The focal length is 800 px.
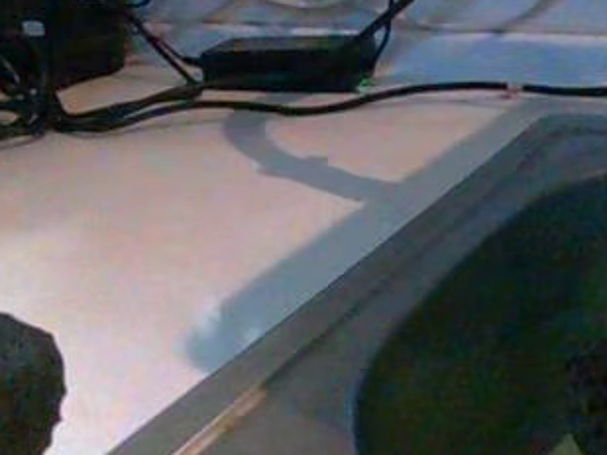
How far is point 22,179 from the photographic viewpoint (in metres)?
0.49

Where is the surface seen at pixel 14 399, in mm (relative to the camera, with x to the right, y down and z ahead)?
(-31, 19, 83)

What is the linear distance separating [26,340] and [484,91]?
1.691 ft

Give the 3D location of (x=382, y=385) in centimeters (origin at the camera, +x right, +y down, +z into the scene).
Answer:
(2.8, 5.8, 28.4)

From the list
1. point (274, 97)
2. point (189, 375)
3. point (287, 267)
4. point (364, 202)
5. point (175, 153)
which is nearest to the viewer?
point (189, 375)

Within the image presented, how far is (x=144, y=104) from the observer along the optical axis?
573mm

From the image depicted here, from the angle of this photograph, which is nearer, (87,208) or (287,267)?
(287,267)

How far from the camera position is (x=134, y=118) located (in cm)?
57.8

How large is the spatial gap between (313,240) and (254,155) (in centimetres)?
13.4

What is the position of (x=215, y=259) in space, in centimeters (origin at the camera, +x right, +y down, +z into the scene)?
(-4.1, 1.5, 36.1)

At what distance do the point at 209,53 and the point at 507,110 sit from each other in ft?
0.81

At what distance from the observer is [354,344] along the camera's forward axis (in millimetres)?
288

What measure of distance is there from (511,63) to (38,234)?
0.34 metres

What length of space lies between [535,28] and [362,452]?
0.40 meters

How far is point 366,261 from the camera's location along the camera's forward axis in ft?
1.14

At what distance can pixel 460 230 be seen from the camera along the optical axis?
1.233ft

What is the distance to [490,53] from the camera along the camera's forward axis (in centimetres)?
57.4

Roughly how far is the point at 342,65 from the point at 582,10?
0.17 m

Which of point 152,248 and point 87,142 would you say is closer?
point 152,248

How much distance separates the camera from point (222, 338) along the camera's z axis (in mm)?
297

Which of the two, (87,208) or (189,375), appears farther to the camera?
(87,208)

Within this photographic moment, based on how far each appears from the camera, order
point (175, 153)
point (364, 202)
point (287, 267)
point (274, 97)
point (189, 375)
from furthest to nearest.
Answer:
point (274, 97) → point (175, 153) → point (364, 202) → point (287, 267) → point (189, 375)

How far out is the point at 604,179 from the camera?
0.43m
